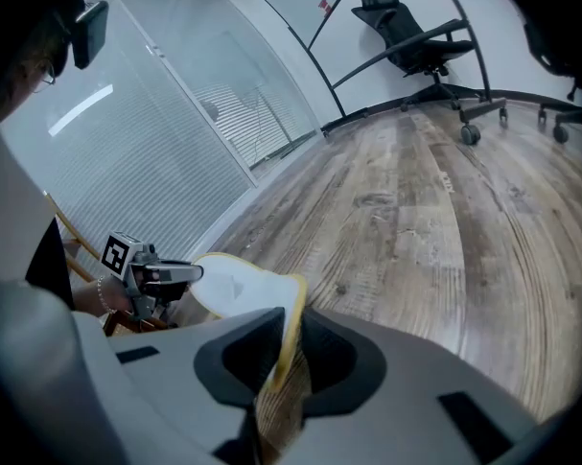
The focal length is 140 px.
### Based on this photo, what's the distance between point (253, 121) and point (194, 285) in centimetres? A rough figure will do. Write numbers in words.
one hundred centimetres

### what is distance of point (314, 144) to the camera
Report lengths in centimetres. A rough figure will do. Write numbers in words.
one hundred seventeen centimetres

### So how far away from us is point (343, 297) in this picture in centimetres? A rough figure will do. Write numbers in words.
seventeen centimetres

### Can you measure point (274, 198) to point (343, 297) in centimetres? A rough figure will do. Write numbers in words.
fifty centimetres

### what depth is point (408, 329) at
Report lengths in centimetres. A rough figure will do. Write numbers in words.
ten centimetres

